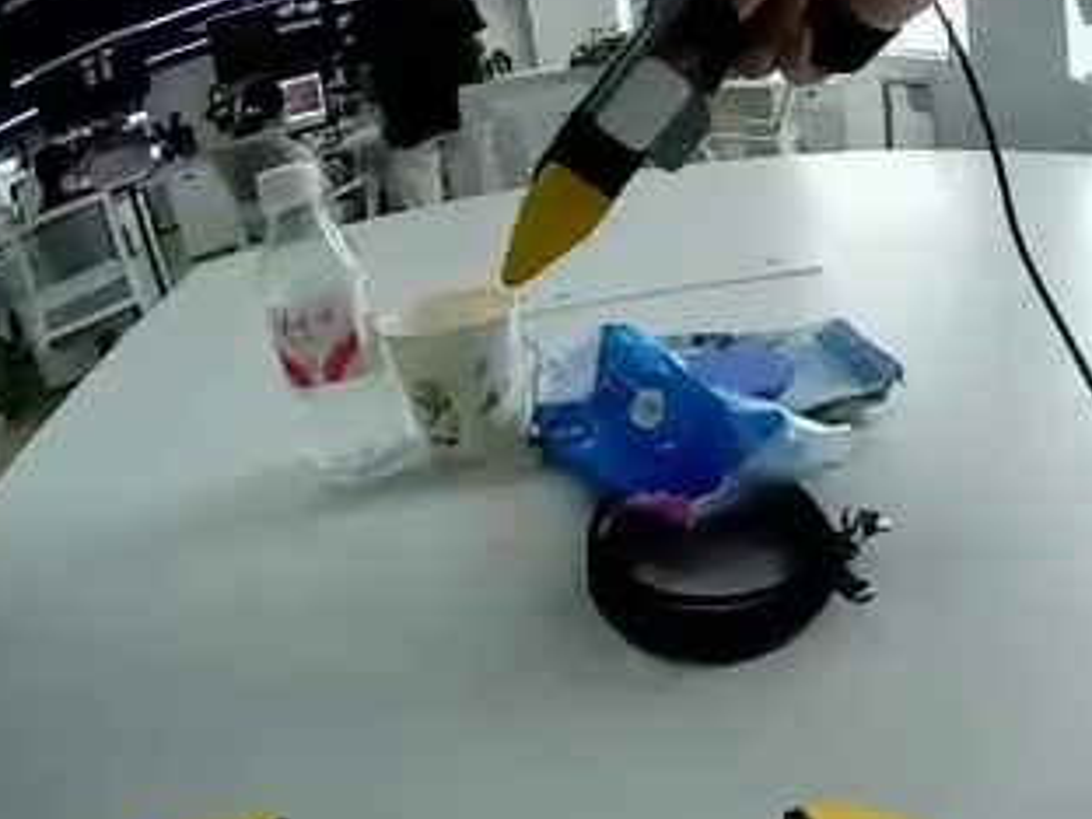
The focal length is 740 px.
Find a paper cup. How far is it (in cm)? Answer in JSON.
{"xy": [456, 344], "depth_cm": 36.0}
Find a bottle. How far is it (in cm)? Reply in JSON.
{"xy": [309, 267], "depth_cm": 34.2}
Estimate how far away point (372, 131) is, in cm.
302.6
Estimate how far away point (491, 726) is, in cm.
25.2
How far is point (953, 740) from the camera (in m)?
0.209
